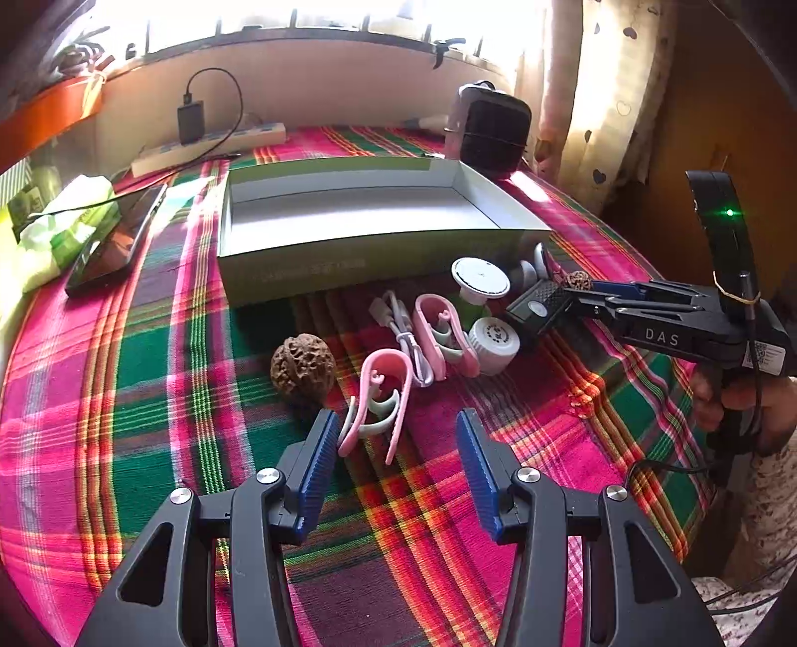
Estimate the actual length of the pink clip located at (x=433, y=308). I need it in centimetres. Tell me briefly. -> Estimated 4.1cm.
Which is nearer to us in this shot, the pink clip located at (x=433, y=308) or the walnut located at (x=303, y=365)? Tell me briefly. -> I'd say the walnut.
